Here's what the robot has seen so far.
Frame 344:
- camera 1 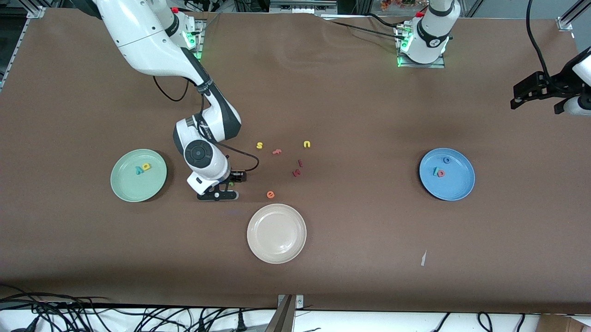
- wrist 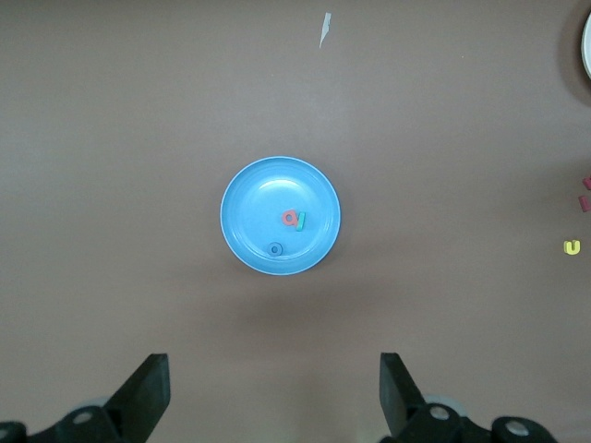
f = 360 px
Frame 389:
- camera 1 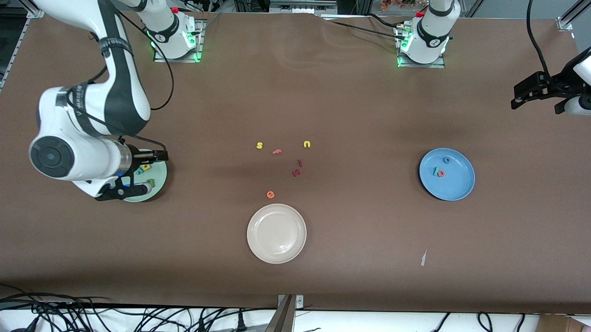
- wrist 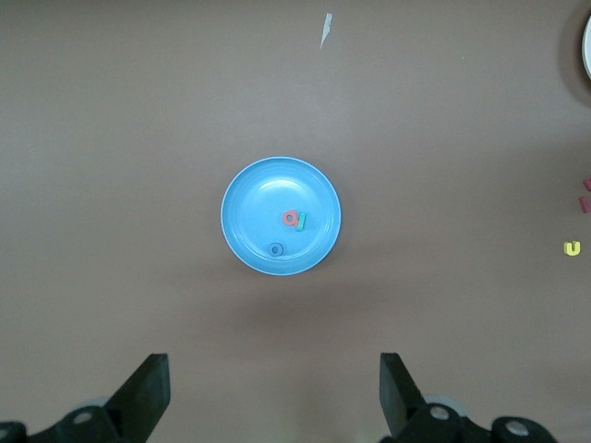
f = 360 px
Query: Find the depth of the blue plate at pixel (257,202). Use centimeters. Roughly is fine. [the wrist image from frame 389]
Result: 60
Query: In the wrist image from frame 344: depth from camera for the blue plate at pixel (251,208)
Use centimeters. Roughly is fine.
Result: 60
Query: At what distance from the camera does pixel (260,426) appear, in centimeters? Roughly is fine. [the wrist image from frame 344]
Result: 67
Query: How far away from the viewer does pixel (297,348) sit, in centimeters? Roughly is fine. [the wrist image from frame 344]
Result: 65
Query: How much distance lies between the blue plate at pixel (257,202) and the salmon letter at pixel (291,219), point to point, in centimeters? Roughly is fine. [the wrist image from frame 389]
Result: 6
